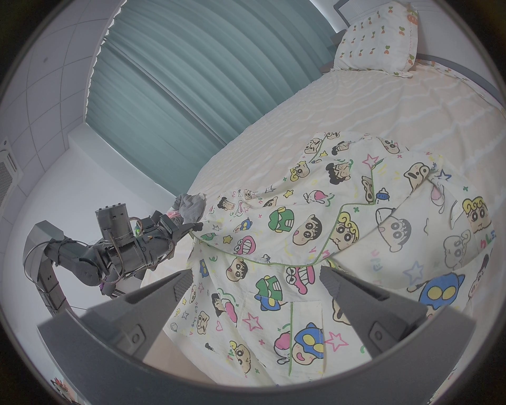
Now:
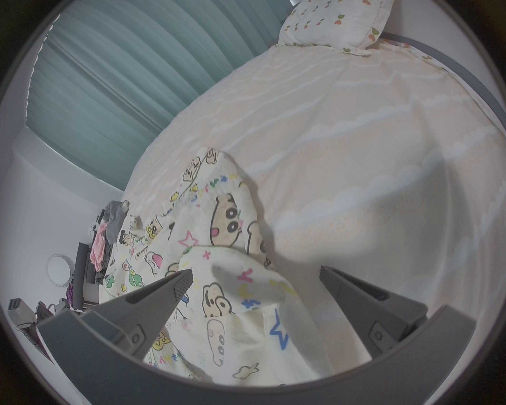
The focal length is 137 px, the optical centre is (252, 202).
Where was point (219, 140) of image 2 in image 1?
[332, 129]
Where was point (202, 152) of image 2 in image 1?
[320, 135]
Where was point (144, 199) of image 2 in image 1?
[242, 180]
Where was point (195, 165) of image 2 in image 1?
[316, 143]
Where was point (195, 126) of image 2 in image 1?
[290, 128]
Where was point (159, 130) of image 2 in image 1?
[224, 143]
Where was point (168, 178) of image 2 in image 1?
[280, 158]
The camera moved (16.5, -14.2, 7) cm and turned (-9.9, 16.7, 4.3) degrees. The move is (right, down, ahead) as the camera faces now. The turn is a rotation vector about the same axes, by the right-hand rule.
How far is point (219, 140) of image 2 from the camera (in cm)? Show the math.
Match in image 1: (332, 129)
Lens distortion: too large to triangulate
Depth ≈ 23.7 cm
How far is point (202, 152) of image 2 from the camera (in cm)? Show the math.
Match in image 1: (320, 135)
Lens distortion: too large to triangulate
Depth ≈ 24.8 cm
